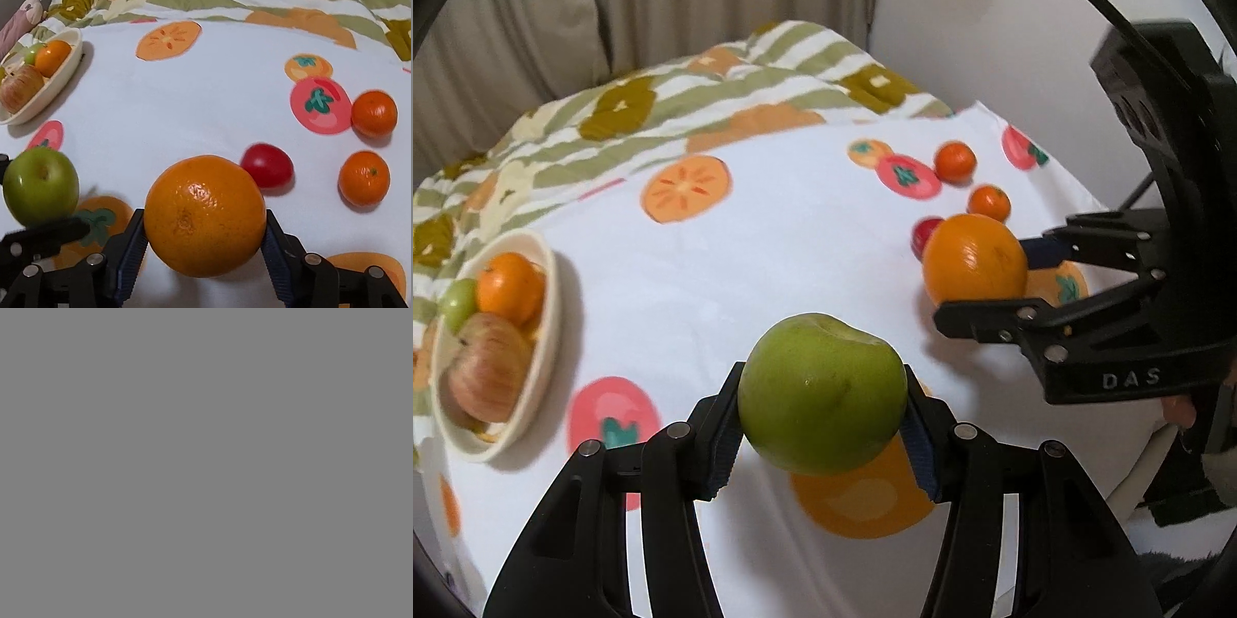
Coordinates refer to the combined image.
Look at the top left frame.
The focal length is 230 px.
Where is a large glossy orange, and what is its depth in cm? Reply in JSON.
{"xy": [204, 216], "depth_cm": 8.6}
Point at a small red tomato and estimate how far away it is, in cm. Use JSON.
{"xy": [268, 165], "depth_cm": 13.4}
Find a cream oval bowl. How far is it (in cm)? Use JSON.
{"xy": [66, 71], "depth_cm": 24.7}
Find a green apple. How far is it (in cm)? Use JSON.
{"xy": [41, 186], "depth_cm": 10.4}
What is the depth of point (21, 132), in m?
0.26
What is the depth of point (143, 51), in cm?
25.6
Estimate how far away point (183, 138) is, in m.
0.18
